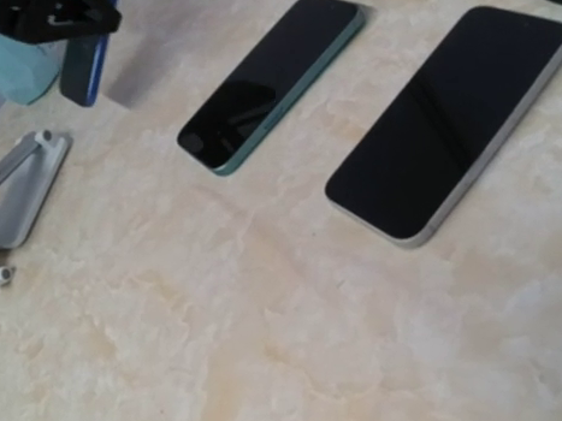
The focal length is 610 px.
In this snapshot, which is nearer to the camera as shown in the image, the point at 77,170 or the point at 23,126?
the point at 77,170

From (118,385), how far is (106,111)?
27.3cm

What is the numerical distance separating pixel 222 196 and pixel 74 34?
171 mm

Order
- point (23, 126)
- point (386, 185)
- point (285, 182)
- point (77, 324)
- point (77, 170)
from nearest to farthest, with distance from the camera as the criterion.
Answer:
point (386, 185)
point (285, 182)
point (77, 324)
point (77, 170)
point (23, 126)

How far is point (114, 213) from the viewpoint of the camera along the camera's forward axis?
43.4 cm

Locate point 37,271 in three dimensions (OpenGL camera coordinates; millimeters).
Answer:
(-186, -46, -450)

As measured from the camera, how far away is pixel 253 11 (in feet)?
1.596

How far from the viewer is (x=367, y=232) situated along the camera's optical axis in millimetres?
304

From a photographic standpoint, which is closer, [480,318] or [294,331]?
[480,318]

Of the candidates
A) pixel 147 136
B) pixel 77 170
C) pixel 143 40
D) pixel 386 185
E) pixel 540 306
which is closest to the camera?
pixel 540 306

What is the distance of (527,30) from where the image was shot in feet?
1.001

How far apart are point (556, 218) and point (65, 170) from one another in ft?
1.317

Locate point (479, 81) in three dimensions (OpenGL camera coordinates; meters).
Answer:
(0.103, 0.067, -0.306)

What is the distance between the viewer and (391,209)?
294 millimetres

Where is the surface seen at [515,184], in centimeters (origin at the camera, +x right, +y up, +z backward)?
(10.9, 1.2, -27.3)

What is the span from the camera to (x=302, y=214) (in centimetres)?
33.5

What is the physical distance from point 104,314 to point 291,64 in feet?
0.665

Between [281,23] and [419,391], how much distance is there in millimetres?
290

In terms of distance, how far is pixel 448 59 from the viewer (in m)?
0.326

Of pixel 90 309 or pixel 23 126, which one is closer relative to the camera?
pixel 90 309

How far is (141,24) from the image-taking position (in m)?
0.592

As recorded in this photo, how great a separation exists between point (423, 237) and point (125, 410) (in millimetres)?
187

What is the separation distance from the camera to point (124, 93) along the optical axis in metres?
0.528
